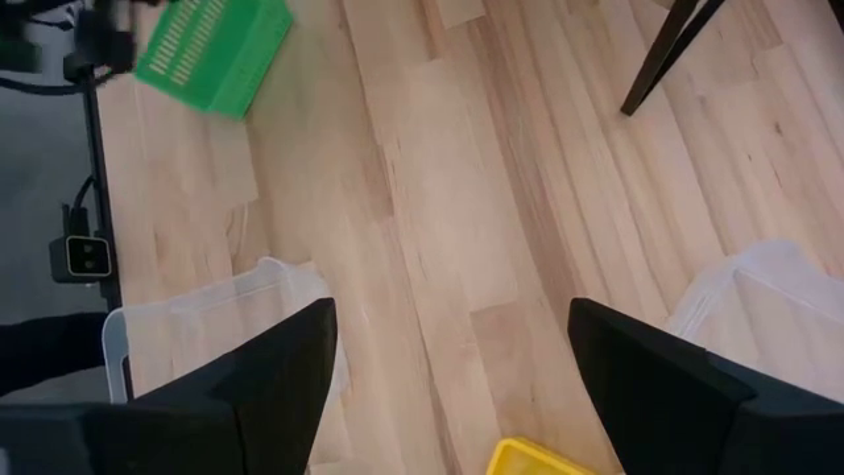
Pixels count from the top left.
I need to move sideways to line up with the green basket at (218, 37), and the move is 21 centimeters left.
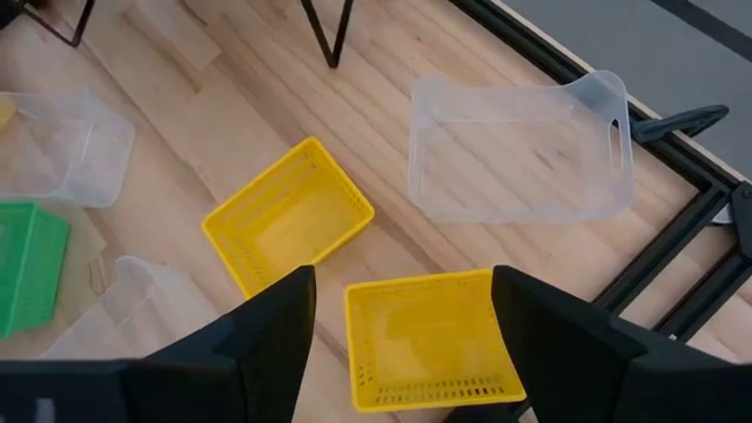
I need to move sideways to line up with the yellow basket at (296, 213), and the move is 10 centimeters left.
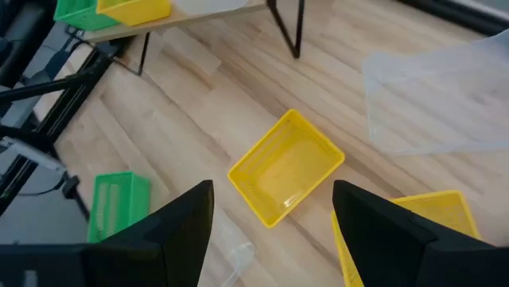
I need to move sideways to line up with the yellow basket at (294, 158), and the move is 6 centimeters right.
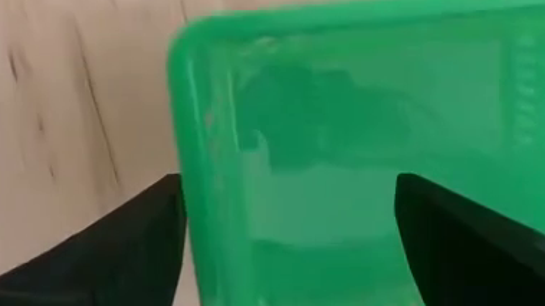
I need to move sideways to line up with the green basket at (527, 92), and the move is 8 centimeters right.
